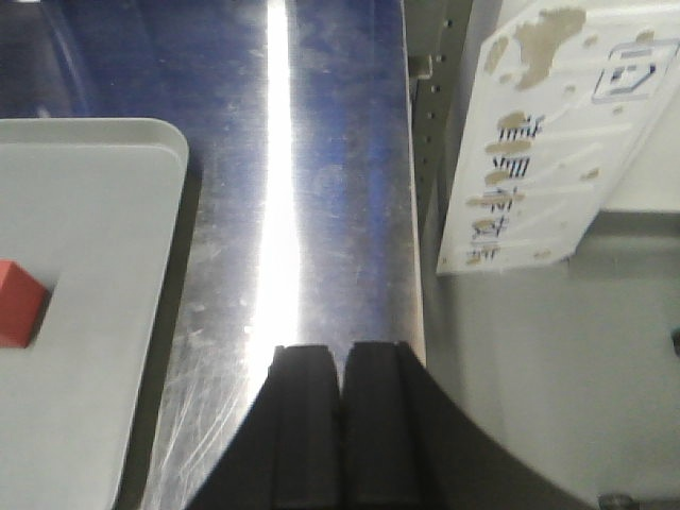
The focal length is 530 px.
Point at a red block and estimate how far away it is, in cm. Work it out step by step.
Pixel: (22, 294)
Edges: (22, 269), (22, 346)
Span in pixels = 346 - 269 = 77 px
Physical span: about 4.1 cm
Depth = focal length * physical span / span in pixels = 530 * 4.1 / 77 = 28.2 cm
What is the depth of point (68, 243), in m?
0.31
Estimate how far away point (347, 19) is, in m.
0.41
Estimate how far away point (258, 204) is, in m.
0.32
